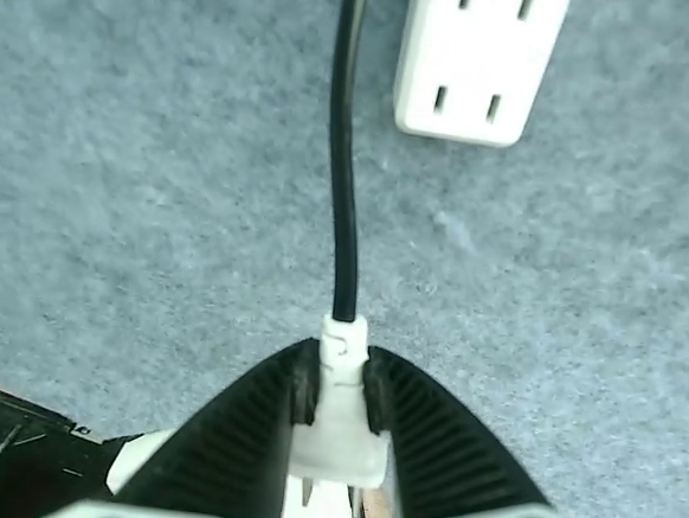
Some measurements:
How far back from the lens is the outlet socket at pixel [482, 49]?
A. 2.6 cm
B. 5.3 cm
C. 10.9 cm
C
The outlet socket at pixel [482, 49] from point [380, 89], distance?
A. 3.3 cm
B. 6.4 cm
A
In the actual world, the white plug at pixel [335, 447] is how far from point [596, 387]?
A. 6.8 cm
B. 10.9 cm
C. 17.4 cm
B
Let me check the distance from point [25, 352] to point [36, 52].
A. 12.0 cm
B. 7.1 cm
A
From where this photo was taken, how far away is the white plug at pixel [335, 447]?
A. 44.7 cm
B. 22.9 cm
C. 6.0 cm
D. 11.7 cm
D
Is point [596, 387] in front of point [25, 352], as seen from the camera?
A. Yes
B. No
A
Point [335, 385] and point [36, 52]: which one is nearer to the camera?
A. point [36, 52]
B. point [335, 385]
B
